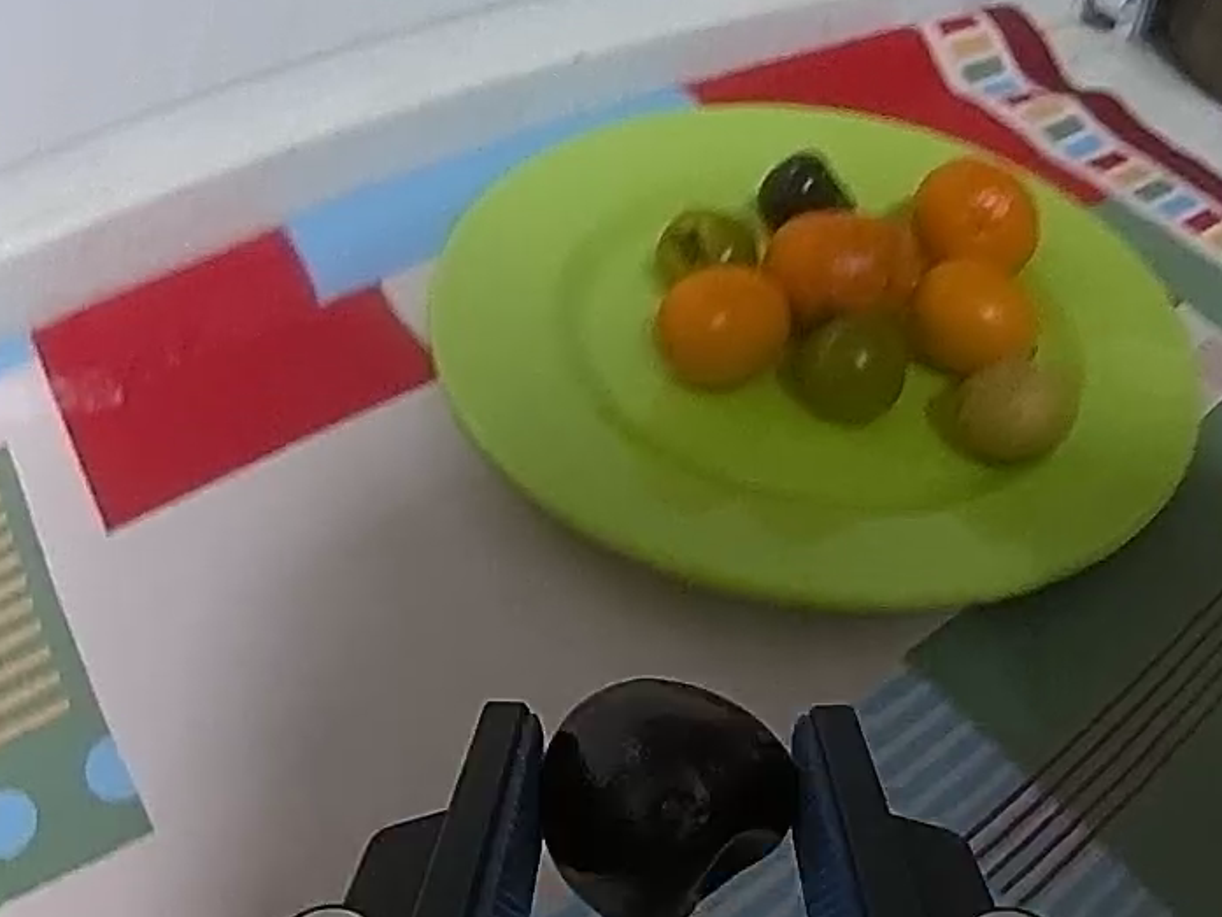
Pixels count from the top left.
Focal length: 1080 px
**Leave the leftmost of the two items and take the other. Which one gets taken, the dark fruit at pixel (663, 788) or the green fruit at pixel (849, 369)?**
the green fruit

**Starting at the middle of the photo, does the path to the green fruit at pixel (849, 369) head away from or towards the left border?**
away from

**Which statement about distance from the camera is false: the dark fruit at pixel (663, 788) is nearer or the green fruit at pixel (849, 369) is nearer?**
the green fruit is nearer

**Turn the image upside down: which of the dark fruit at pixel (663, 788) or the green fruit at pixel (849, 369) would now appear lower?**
the green fruit

